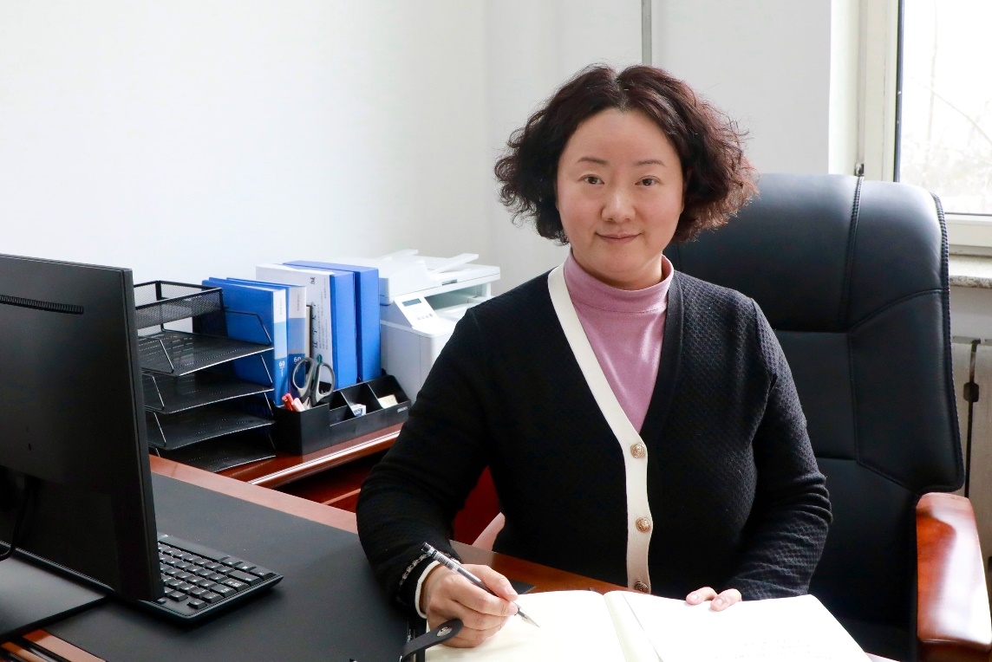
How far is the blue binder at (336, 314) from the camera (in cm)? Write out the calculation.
Opposite edges: (335, 270), (336, 388)
Actual span ≈ 24.5 cm
Span in the image = √((336 − 335)² + (388 − 270)²) = 118 px
Focal length ≈ 920 px
Depth = focal length × actual span ÷ span in the image = 920 × 24.5 ÷ 118 = 191.0 cm
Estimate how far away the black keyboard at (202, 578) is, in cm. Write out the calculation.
Opposite edges: (158, 538), (282, 578)
Actual span ≈ 14.5 cm
Span in the image = √((282 − 158)² + (578 − 538)²) = 130 px
Depth = focal length × actual span ÷ span in the image = 920 × 14.5 ÷ 130 = 102.6 cm
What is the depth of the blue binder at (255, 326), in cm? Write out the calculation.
Opposite edges: (231, 280), (277, 404)
Actual span ≈ 25.9 cm
Span in the image = √((277 − 231)² + (404 − 280)²) = 132 px
Depth = focal length × actual span ÷ span in the image = 920 × 25.9 ÷ 132 = 180.5 cm
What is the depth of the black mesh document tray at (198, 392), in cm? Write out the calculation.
Opposite edges: (143, 393), (270, 389)
Actual span ≈ 23.4 cm
Span in the image = √((270 − 143)² + (393 − 389)²) = 127 px
Depth = focal length × actual span ÷ span in the image = 920 × 23.4 ÷ 127 = 169.5 cm
